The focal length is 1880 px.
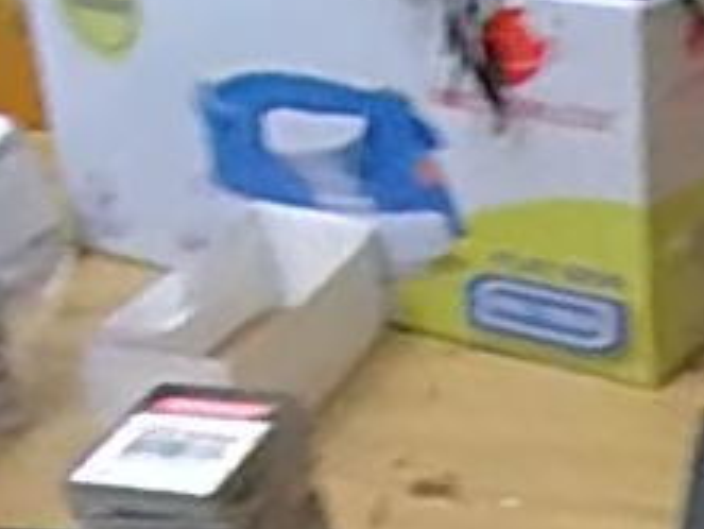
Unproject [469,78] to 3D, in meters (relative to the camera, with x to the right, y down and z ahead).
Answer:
(0.039, -0.061, 0.616)

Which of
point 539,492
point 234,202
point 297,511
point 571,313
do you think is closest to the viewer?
point 297,511

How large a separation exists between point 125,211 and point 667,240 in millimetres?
239

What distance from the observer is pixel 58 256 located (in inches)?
28.88

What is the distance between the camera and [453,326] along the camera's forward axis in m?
0.668

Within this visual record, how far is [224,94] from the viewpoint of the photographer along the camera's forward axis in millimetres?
692

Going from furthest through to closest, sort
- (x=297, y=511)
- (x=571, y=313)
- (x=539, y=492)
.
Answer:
(x=571, y=313) > (x=539, y=492) > (x=297, y=511)

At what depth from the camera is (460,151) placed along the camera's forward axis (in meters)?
0.632

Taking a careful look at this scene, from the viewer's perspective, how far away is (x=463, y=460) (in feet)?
1.965

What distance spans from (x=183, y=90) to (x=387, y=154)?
0.290ft

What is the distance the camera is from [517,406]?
0.629m

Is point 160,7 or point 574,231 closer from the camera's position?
point 574,231

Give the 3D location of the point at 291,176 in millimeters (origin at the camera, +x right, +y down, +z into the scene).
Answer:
(-22, -32, 689)

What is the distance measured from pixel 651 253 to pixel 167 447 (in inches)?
8.90

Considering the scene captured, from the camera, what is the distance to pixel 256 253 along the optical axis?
2.303ft

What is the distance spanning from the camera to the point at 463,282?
0.656m

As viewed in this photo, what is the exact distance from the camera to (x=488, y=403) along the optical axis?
63.2 centimetres

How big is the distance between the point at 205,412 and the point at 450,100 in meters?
0.205

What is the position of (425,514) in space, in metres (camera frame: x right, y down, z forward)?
(0.022, 0.077, 0.575)

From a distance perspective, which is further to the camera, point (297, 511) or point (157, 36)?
point (157, 36)

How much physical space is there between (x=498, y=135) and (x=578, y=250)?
1.83 inches

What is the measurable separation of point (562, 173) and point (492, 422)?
0.086 metres

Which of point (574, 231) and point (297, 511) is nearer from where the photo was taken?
point (297, 511)
